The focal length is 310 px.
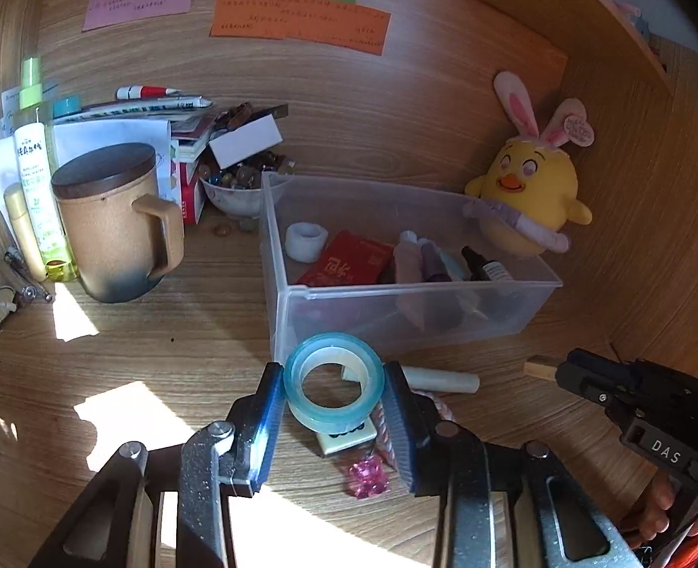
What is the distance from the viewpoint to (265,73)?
0.966 ft

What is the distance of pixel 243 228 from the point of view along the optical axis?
319 mm

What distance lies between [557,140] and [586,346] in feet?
0.947

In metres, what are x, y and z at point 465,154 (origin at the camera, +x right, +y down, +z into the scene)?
(0.184, -0.203, 0.428)

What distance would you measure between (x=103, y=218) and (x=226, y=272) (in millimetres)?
127

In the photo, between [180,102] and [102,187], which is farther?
[180,102]

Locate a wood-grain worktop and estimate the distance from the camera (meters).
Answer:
(214, 320), 0.223 meters

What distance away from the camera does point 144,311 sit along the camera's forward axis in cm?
21.0

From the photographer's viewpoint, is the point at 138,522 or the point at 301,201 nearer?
the point at 138,522

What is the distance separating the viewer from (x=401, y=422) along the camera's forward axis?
0.081 metres

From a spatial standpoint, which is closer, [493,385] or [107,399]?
[107,399]

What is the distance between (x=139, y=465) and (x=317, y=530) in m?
0.121

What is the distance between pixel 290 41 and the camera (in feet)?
0.900

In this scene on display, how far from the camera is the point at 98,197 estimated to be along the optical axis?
144 mm

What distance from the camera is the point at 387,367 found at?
11.4 centimetres

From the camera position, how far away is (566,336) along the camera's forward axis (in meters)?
0.302

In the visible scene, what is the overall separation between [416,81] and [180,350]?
1.342ft

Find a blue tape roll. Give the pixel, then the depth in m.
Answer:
(333,388), 0.202 m

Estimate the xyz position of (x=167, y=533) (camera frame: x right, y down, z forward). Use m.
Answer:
(-0.095, 0.132, 0.101)
